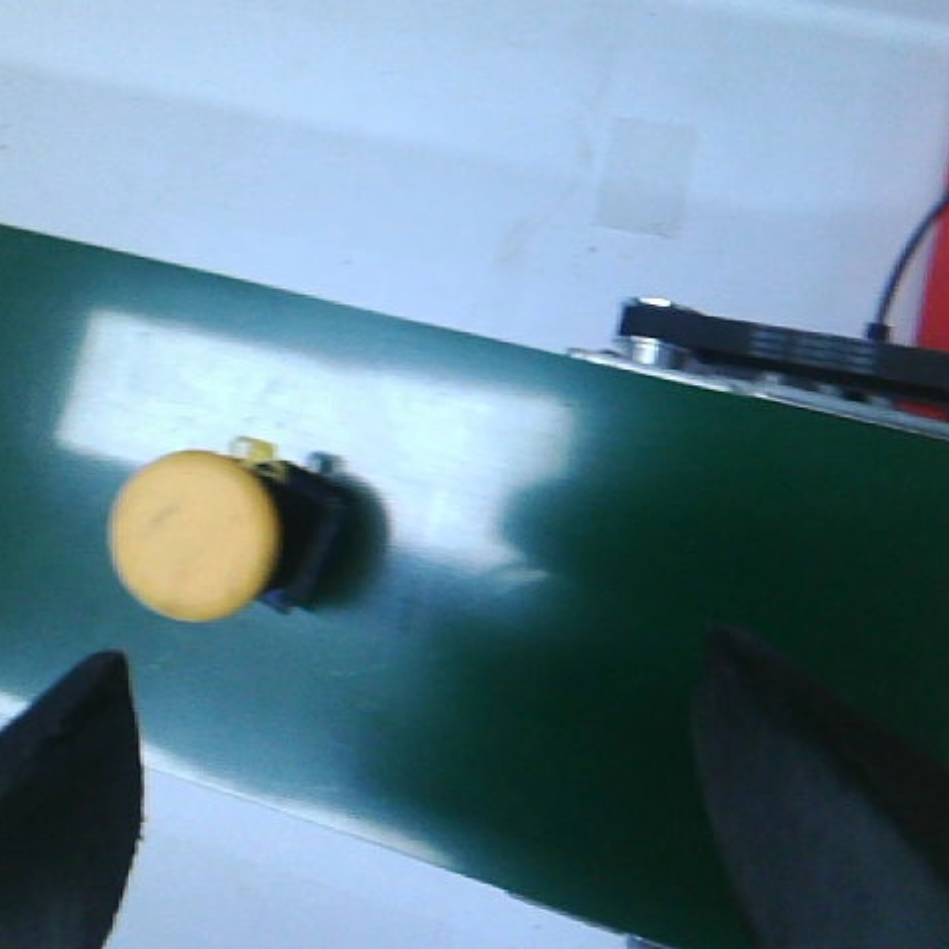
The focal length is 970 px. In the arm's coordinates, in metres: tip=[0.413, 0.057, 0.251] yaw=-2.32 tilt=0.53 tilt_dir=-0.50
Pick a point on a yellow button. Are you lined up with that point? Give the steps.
Yellow button: at (196, 534)
Where the gripper would land: (509, 653)
Offset right in the image ≈ -0.051 m
Offset up in the image ≈ 0.027 m
Image right, in the arm's axes = (cos(yaw), sin(yaw)) = (cos(-2.32), sin(-2.32)) = (-0.681, -0.732)
Image up, in the arm's axes = (-sin(yaw), cos(yaw)) = (0.732, -0.681)
Move = offset right * image right + offset up * image up = -0.051 * (-0.681, -0.732) + 0.027 * (0.732, -0.681) = (0.054, 0.019) m
New position = tip + move = (0.413, 0.057) + (0.054, 0.019) = (0.467, 0.076) m
Length of the move = sqrt(0.054^2 + 0.019^2) = 0.057 m
Lined up (within 0.02 m)? 0.057 >= 0.02, so no
